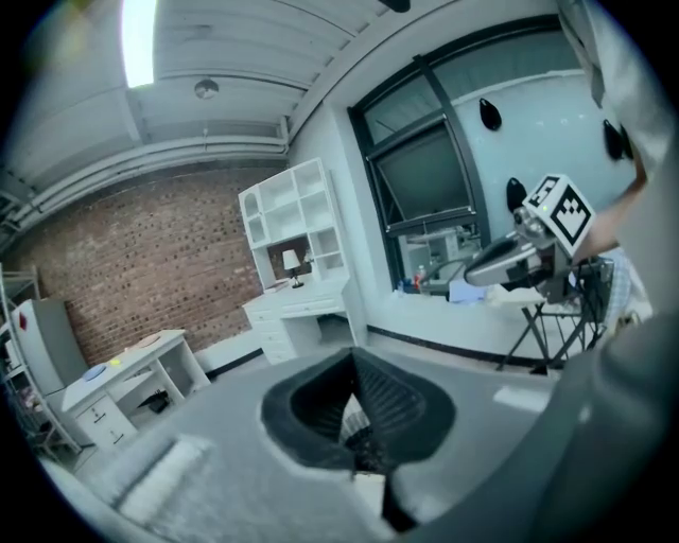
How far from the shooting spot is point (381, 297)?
1565 millimetres

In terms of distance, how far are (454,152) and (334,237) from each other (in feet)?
4.375

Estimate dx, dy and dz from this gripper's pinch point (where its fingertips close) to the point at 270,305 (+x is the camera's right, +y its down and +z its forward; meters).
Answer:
(-0.652, 0.273, 1.147)

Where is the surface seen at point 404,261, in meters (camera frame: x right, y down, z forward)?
(0.660, -0.067, 1.757)

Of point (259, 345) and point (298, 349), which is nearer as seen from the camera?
point (298, 349)

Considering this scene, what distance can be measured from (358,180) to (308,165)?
0.490 meters

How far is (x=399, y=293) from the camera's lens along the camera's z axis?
1.609 metres

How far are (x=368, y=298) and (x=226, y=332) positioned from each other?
168.5 cm

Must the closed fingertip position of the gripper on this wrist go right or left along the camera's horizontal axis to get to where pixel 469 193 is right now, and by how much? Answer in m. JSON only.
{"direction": "right", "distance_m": 0.882}

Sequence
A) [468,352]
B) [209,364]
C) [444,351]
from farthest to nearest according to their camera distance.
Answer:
1. [209,364]
2. [444,351]
3. [468,352]

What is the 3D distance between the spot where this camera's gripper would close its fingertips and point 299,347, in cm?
153.8

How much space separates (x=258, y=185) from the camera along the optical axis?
55.42 inches

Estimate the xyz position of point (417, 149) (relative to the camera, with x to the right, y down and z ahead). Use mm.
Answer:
(643, -1077, 1192)

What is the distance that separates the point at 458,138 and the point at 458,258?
1.006 meters

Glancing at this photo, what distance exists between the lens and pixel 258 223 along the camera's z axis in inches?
61.79

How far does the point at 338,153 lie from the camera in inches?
53.68

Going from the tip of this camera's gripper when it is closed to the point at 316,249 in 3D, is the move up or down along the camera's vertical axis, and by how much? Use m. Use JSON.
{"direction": "up", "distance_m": 0.224}

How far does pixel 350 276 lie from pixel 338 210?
0.662 meters

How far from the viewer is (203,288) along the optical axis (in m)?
1.413

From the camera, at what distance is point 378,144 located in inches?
51.57

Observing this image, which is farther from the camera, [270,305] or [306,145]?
[306,145]

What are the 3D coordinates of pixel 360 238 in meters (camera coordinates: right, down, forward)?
(0.130, -0.277, 1.494)

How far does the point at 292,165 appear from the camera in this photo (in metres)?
2.038

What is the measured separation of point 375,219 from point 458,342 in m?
1.312

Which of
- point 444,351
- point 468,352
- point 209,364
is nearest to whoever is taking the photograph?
point 468,352

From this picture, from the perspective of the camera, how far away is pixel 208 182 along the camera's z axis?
142.2 centimetres
